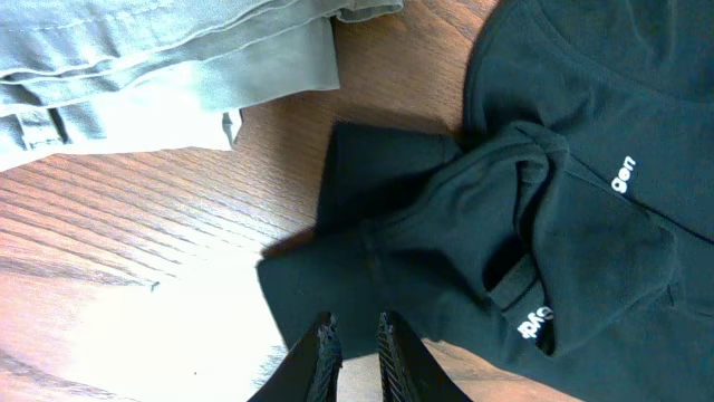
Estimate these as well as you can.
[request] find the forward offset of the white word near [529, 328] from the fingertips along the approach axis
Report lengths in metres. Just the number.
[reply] 0.104
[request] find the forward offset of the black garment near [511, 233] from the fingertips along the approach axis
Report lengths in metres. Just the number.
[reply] 0.131
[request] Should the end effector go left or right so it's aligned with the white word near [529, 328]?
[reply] right
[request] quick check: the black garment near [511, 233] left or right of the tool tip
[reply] right
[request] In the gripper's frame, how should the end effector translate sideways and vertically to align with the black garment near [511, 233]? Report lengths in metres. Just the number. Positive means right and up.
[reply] (0.099, -0.050)
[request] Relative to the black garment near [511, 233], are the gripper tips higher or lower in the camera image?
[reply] lower
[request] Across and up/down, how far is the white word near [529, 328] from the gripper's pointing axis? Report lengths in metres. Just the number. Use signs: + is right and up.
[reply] (0.111, -0.106)
